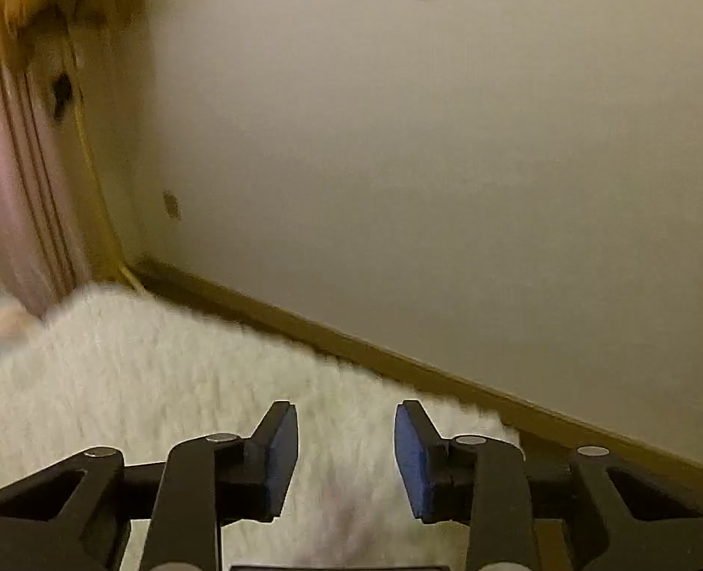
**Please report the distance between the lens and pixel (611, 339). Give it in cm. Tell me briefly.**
The z-distance from the camera to pixel (611, 339) is 110.7 cm.

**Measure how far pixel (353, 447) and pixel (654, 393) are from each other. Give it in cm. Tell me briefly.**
Between pixel (353, 447) and pixel (654, 393), the distance is 112.7 cm.

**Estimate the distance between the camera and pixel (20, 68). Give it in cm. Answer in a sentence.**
Relative to the camera, pixel (20, 68) sits at a depth of 151.1 cm.

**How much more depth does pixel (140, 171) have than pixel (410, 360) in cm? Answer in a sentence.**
The depth offset of pixel (140, 171) relative to pixel (410, 360) is 51.1 cm.

